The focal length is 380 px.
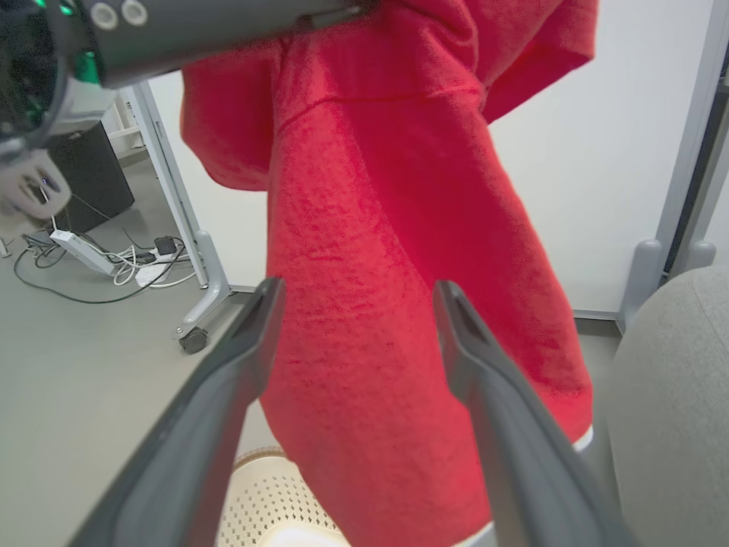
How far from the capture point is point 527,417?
65 millimetres

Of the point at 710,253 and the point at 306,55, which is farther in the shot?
the point at 710,253

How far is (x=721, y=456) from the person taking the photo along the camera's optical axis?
0.827ft

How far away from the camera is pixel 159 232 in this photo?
1592 millimetres

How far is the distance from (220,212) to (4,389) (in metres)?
0.681

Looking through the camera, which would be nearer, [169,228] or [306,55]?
[306,55]

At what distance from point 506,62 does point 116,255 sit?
1.551 meters

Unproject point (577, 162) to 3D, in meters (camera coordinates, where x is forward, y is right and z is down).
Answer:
(0.594, 0.344, -0.179)

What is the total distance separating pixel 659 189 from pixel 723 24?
0.230 m

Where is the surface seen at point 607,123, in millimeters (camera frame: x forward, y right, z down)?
(552, 368, -228)

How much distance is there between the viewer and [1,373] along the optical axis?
0.906m

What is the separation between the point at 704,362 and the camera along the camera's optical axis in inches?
12.08

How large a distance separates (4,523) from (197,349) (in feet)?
1.429

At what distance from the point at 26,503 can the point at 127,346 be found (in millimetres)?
399

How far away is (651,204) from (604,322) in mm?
303

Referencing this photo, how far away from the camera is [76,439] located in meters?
0.706

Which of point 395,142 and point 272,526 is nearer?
point 395,142

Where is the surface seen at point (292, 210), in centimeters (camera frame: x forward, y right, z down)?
(11.3, -2.2, -1.9)

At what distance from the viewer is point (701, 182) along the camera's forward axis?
1.835ft

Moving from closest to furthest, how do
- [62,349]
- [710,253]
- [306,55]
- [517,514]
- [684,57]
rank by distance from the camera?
[517,514] < [306,55] < [684,57] < [710,253] < [62,349]

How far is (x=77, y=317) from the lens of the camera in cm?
108.4

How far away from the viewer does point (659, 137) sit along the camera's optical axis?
54.2 cm

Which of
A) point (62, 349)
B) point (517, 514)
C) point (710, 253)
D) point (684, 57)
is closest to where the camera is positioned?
point (517, 514)
